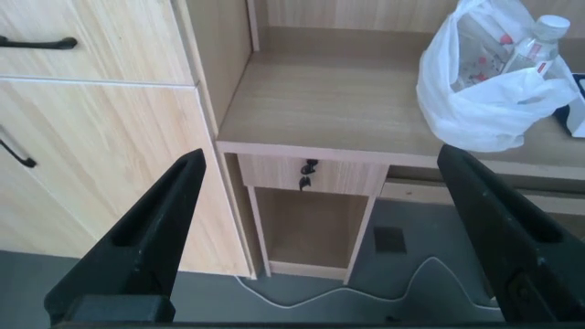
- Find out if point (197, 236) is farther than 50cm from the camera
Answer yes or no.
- yes
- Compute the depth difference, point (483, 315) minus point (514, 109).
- approx. 53.2cm
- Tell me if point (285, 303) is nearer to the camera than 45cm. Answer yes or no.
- no
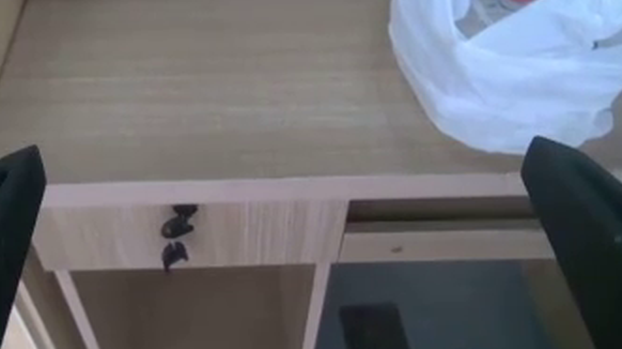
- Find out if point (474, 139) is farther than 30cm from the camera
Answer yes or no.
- yes
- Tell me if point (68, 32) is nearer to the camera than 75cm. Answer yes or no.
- yes
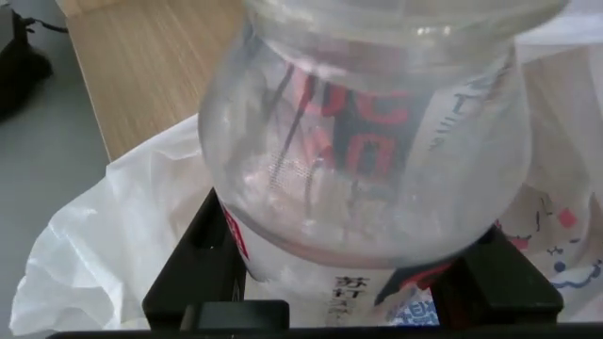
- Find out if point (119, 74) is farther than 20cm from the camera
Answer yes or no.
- yes
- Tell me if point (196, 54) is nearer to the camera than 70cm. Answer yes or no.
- yes
